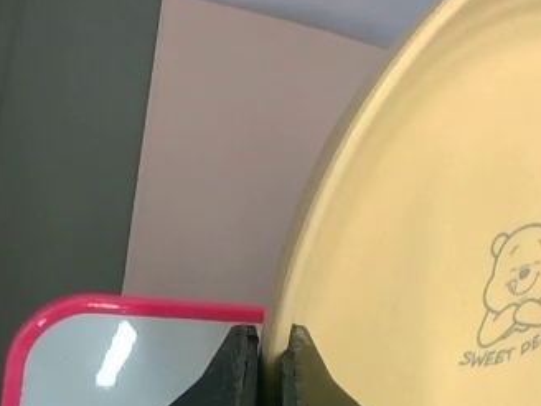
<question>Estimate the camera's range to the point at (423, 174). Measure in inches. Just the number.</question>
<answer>6.4</answer>
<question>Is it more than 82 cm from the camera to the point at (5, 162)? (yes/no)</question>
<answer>No.</answer>
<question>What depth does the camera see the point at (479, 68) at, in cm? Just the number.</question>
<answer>16.0</answer>
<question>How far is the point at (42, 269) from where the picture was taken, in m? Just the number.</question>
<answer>0.425</answer>
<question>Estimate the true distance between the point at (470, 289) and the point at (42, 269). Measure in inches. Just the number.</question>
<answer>12.6</answer>
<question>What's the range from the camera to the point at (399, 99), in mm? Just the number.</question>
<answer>146</answer>
